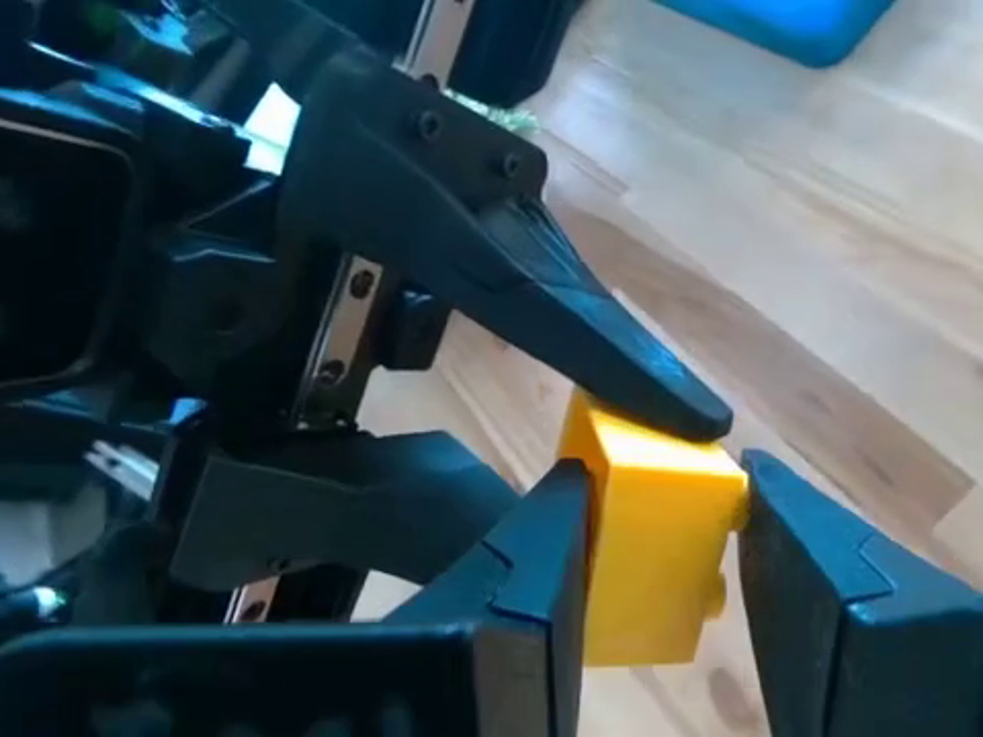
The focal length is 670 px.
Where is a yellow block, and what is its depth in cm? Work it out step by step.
Location: (668, 500)
Opposite edges: (653, 430), (653, 662)
Size in the image = 662 - 430 = 232 px
Actual size ≈ 3.7 cm
Distance = focal length * actual size / size in the image = 670 * 3.7 / 232 = 10.7 cm
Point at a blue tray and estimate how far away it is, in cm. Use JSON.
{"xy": [814, 31], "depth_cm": 37.1}
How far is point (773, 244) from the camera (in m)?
0.369
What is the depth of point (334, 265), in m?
0.130
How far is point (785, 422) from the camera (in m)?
0.336
